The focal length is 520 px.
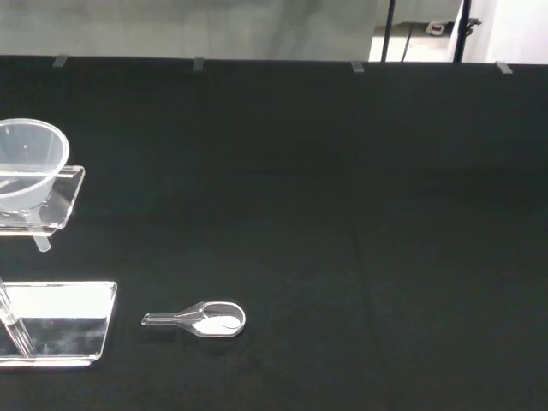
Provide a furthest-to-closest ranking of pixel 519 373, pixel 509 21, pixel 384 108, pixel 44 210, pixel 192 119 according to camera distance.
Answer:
pixel 509 21 → pixel 384 108 → pixel 192 119 → pixel 519 373 → pixel 44 210

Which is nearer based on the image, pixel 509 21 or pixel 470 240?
pixel 470 240

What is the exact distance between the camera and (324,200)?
2.319 ft

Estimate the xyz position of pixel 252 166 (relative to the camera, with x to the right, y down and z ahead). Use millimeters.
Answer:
(-35, -58, 755)

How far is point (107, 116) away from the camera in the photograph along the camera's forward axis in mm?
827

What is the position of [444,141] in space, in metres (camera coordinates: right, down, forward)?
(0.264, -0.102, 0.826)

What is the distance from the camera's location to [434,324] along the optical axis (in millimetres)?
568

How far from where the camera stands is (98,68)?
0.937 m

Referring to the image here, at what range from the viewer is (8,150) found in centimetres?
42.1

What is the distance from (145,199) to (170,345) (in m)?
0.228

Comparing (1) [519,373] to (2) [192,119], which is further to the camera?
(2) [192,119]

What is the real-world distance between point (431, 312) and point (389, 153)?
0.961 ft

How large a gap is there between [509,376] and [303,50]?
0.850m

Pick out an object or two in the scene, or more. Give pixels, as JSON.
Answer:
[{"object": "small clear scoop", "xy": [199, 321]}]

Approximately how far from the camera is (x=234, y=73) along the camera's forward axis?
951 mm

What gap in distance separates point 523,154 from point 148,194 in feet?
1.850

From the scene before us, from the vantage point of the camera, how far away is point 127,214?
0.668m

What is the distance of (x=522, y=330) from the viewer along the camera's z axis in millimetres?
568
